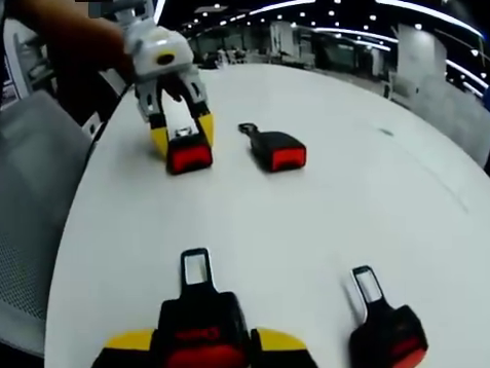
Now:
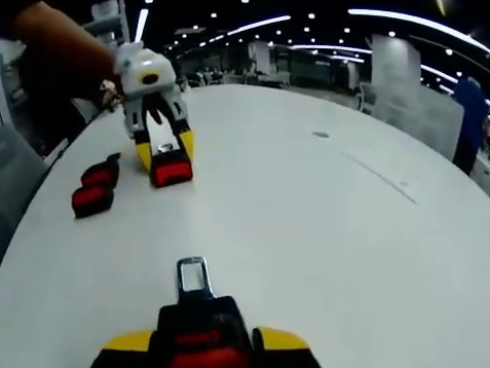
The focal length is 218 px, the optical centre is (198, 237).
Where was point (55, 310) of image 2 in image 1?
hidden
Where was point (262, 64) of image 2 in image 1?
[285, 44]
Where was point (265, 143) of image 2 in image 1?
[342, 133]
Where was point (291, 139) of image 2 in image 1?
[361, 131]
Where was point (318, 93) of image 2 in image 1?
[342, 76]
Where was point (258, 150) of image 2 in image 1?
[341, 140]
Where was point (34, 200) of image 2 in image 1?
[85, 176]
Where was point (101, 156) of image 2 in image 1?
hidden
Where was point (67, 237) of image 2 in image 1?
[163, 225]
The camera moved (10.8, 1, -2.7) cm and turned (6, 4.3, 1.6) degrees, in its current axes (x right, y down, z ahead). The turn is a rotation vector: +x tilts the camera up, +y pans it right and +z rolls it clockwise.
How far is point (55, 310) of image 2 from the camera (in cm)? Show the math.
Match in image 1: hidden, so can't triangulate
Depth: about 15.4 cm
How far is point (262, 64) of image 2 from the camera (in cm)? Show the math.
Match in image 1: (285, 44)
Lens distortion: too large to triangulate
Depth: about 432.3 cm
